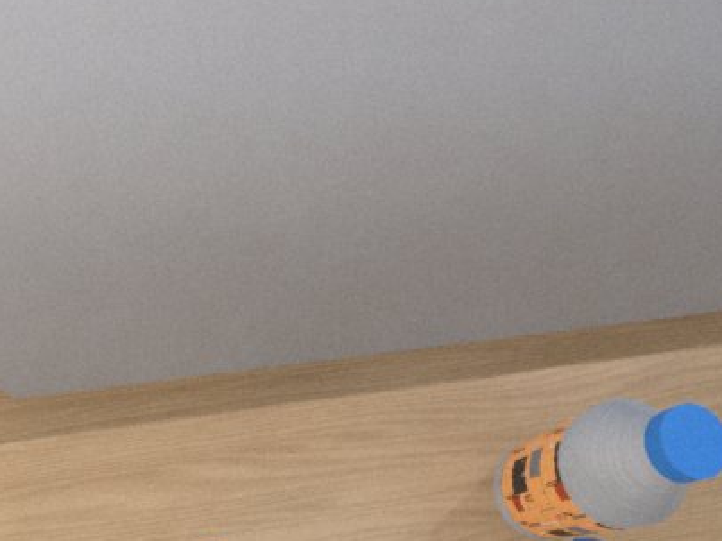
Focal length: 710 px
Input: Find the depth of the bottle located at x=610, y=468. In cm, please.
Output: I'd estimate 30 centimetres.
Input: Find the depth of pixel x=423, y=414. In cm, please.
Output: Somewhere near 44 centimetres.
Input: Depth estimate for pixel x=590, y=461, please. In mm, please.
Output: 308 millimetres or so.
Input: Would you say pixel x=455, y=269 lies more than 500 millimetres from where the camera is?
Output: yes
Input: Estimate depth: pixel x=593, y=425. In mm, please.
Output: It's roughly 315 millimetres from the lens.
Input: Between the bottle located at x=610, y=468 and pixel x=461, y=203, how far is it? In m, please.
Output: Approximately 0.56 metres.
